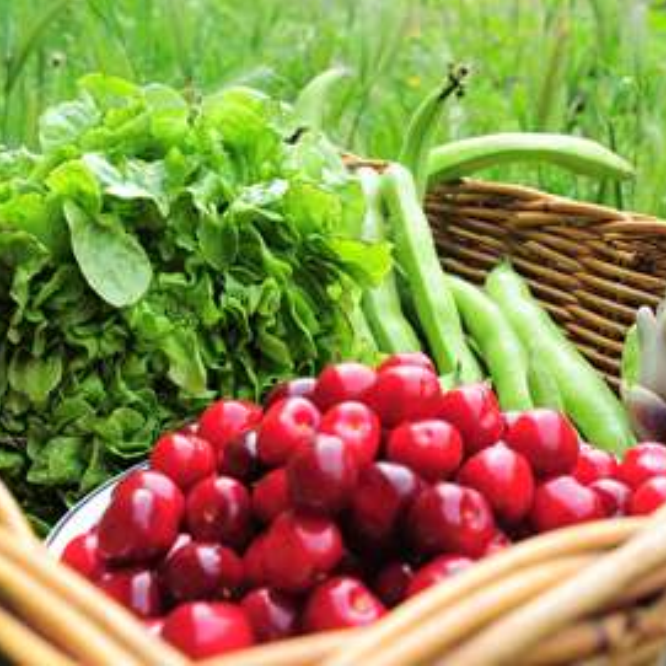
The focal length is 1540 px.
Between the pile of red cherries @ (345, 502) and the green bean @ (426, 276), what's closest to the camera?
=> The nearer one is the pile of red cherries.
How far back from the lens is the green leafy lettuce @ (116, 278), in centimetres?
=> Looks like 63.0 cm.
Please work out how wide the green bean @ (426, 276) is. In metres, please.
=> Close to 0.019 m.
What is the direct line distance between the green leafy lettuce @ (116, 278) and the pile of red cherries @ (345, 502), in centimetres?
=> Approximately 17.1 cm.
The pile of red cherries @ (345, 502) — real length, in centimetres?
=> Around 20.8 cm, longest side.
